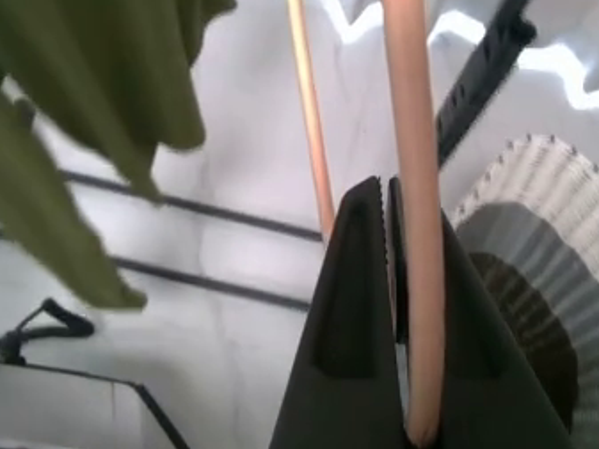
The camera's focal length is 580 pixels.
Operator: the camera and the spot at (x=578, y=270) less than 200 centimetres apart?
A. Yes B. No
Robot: A
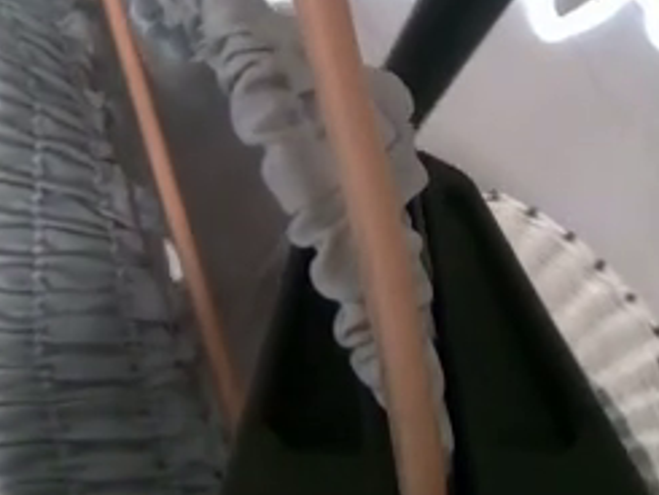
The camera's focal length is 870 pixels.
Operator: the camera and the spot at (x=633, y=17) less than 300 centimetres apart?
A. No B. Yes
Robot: B
